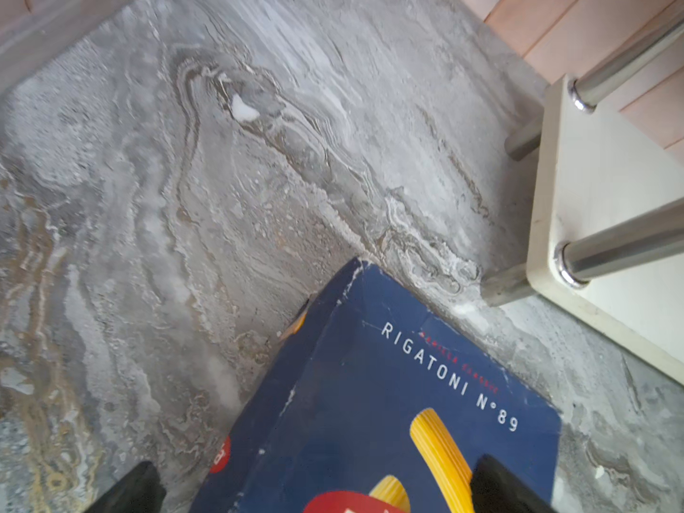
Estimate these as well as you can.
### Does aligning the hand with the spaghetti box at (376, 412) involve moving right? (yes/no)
Yes

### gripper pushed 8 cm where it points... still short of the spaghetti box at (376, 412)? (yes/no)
No

